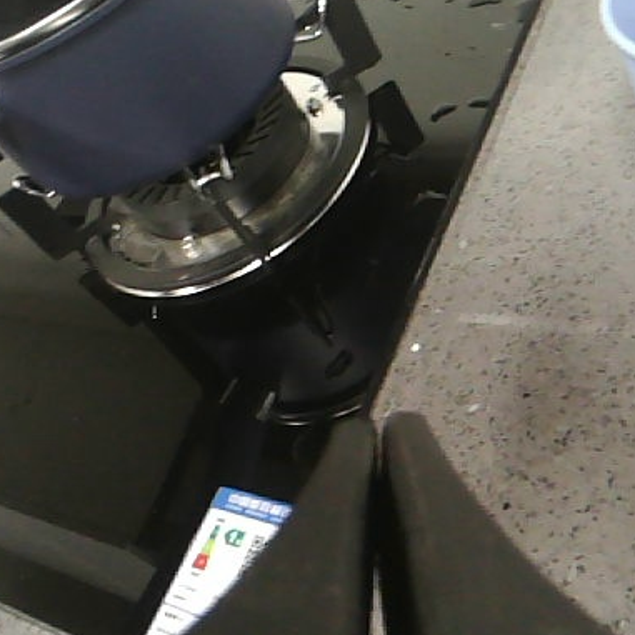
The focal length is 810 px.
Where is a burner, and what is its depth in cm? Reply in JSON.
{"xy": [195, 230], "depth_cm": 41.7}
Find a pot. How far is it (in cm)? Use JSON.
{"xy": [109, 32], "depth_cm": 32.2}
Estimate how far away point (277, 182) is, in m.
0.416
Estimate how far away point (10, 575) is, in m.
0.339
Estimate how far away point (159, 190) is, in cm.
41.4
